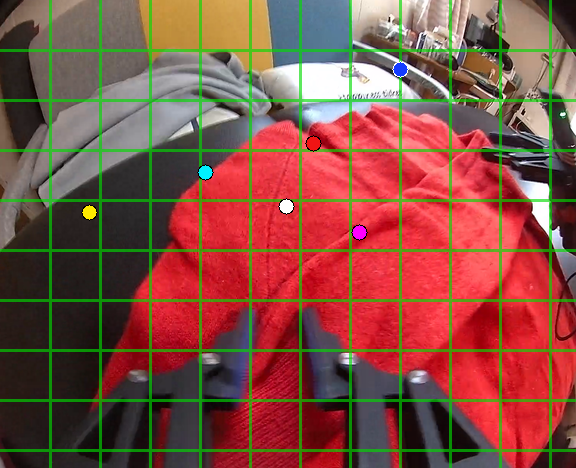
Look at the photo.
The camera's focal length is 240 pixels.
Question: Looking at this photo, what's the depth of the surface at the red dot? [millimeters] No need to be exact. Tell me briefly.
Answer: That's 194 millimetres.

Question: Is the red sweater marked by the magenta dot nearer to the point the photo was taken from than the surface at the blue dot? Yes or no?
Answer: yes

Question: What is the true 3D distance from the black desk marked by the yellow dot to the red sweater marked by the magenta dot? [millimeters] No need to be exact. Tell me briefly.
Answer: Roughly 237 millimetres.

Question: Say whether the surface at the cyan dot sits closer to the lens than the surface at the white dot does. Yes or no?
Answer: no

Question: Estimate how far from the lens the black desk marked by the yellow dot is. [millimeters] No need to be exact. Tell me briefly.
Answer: 170 millimetres from the camera.

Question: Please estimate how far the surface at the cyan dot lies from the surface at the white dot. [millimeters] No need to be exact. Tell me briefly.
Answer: About 95 millimetres.

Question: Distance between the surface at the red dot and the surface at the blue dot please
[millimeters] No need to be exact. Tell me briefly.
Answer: About 766 millimetres.

